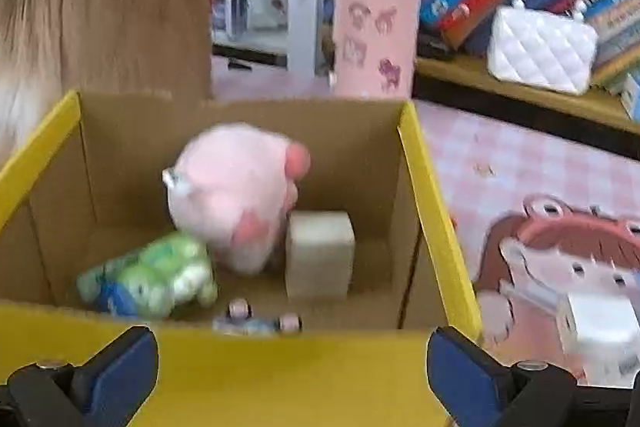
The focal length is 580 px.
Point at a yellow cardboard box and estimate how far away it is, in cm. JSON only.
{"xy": [232, 396], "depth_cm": 22.2}
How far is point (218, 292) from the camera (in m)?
0.380
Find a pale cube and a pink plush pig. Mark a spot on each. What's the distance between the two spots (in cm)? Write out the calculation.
Pale cube: pixel (320, 255), depth ≈ 35.7 cm
Pink plush pig: pixel (232, 196), depth ≈ 32.5 cm
Offset across the image ≈ 6.3 cm
Depth offset = 35.7 − 32.5 = 3.2 cm
Total distance = √(offset across the image² + depth offset²) = √(6.3² + 3.2²) = 7.1 cm
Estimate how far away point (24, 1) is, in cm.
41.4
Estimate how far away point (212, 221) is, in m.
0.323
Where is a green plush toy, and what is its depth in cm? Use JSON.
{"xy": [155, 273], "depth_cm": 34.1}
